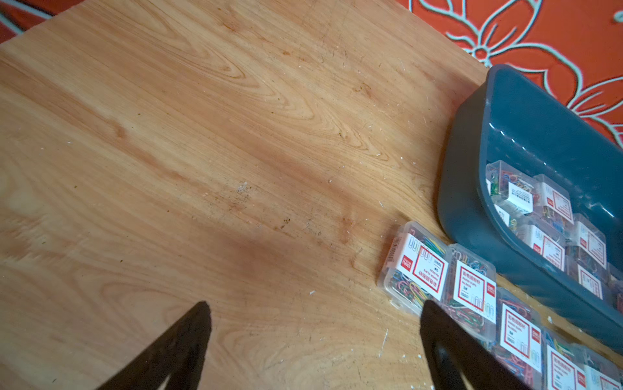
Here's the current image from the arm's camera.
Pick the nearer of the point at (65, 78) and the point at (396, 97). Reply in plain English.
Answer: The point at (65, 78) is closest.
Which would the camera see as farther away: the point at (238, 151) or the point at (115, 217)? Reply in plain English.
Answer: Farther: the point at (238, 151)
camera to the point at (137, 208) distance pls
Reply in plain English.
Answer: The camera is 6.5 in from the point at (137, 208).
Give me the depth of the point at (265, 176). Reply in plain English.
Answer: The point at (265, 176) sits about 8.1 in away.
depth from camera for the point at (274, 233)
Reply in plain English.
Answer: Roughly 7.5 in from the viewpoint.
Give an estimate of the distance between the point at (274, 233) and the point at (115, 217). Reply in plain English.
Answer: Close to 4.6 in.
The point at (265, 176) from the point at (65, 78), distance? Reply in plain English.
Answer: About 7.1 in apart.
